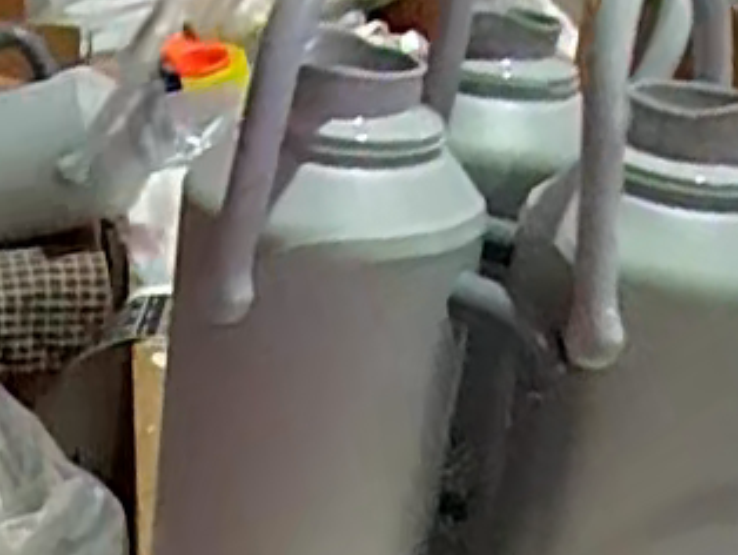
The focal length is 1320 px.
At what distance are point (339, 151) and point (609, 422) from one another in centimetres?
18.4

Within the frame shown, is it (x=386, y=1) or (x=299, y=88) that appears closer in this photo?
(x=299, y=88)

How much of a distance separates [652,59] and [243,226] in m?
0.295

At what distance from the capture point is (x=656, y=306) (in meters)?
0.617

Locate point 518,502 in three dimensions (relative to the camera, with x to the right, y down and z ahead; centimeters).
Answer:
(7.6, 11.4, 67.0)

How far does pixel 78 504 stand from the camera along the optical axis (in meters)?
0.979

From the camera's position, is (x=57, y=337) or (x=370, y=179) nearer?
(x=370, y=179)

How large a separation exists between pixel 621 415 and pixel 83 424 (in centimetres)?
67.6

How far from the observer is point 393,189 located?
62.4cm

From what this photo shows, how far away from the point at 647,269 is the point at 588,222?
0.035 metres

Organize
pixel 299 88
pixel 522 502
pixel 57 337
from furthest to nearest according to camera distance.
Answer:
pixel 57 337 → pixel 522 502 → pixel 299 88

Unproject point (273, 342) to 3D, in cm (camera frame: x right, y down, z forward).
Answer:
(-4.7, 3.2, 64.8)

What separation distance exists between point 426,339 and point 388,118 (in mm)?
113

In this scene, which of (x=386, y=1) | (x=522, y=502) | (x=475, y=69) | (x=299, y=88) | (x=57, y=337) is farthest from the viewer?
(x=386, y=1)

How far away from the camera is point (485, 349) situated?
676 millimetres

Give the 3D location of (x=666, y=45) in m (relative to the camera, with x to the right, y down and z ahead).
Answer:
(0.172, -0.134, 0.770)

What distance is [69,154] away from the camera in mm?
1259

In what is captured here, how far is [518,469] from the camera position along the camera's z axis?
657mm

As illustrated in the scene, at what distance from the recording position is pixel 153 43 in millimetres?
1288

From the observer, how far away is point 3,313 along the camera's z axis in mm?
1264

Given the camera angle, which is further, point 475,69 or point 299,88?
point 475,69

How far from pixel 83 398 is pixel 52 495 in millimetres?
215

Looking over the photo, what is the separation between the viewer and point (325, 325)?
0.641 m
